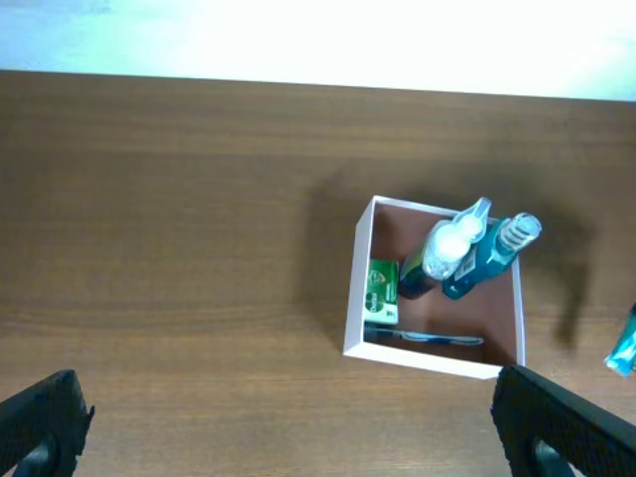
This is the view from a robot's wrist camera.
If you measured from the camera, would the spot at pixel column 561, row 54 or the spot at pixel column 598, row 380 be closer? spot at pixel column 598, row 380
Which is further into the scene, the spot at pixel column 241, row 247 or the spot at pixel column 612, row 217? spot at pixel column 612, row 217
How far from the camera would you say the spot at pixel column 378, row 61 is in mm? 700
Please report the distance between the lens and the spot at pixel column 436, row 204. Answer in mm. 676
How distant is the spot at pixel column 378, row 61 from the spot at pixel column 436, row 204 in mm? 250
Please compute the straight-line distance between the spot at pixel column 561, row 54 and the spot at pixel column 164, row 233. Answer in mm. 685
